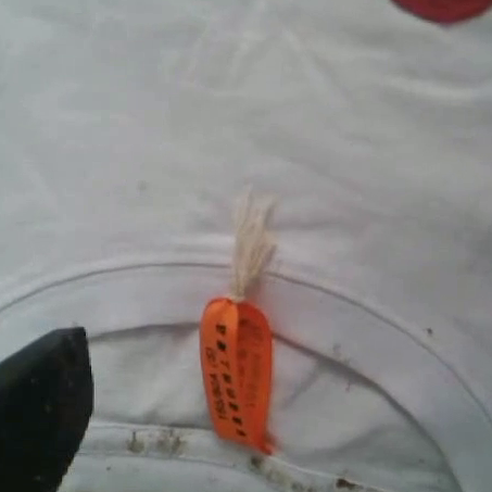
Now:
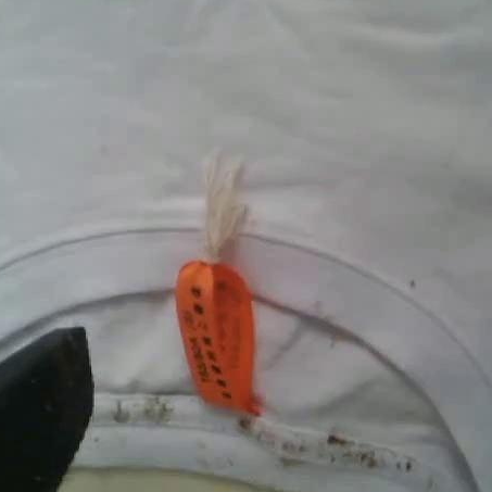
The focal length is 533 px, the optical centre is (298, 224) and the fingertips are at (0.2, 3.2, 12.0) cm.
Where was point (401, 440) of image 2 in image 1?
[408, 487]
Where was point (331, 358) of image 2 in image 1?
[346, 402]
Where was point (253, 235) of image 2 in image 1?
[279, 274]
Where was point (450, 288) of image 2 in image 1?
[466, 338]
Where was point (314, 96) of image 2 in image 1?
[345, 141]
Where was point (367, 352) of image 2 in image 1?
[382, 397]
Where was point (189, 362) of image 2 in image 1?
[207, 398]
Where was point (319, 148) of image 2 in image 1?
[348, 192]
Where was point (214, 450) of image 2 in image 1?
[223, 485]
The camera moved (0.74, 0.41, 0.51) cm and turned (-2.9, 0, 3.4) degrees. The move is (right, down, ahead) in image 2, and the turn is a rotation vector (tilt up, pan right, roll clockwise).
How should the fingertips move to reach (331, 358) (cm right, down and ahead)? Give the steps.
In image 1: (346, 402)
Lens distortion: small
Corrected for the turn = (346, 402) rotated by (2.9, 0, -3.4) degrees = (355, 369)
Shift in x = 355 - 331 = 24 px
Pixels from centre = 355 - 298 = 57 px
Depth = (focal length * move right - pixels from centre * move ahead) / shift = (533 * 0.74 - 57 * 0.51) / 24 = (394.42 - 29.07) / 24 = 365.35 / 24 = 15.2 cm
Right of the camera = (x - centre x) * depth / focal length = (331 - 298) * 15.2 / 533 = 0.9 cm
Down from the camera = (y - centre y) * depth / focal length = (358 - 224) * 15.2 / 533 = 3.8 cm
From the fingertips = (right, down, depth) - fingertips = (0.9, 3.8, 15.2) - (0.2, 3.2, 12.0) = (0.7, 0.6, 3.2) cm
Is that point where the fingertips would close? no
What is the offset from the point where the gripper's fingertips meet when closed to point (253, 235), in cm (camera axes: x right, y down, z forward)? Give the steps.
In image 1: (279, 274)
Lens distortion: small
Corrected for the turn = (279, 274) rotated by (2.9, 0, -3.4) degrees = (281, 248)
Shift in x = 281 - 253 = 28 px
Pixels from centre = 281 - 298 = -17 px
Depth = (focal length * move right - pixels from centre * move ahead) / shift = (533 * 0.74 - (-17) * 0.51) / 28 = (394.42 - (-8.67)) / 28 = 403.09 / 28 = 14.4 cm
Right of the camera = (x - centre x) * depth / focal length = (253 - 298) * 14.4 / 533 = -1.2 cm
Down from the camera = (y - centre y) * depth / focal length = (235 - 224) * 14.4 / 533 = 0.3 cm
From the fingertips = (right, down, depth) - fingertips = (-1.2, 0.3, 14.4) - (0.2, 3.2, 12.0) = (-1.4, -2.9, 2.4) cm
Is that point where the fingertips would close? no
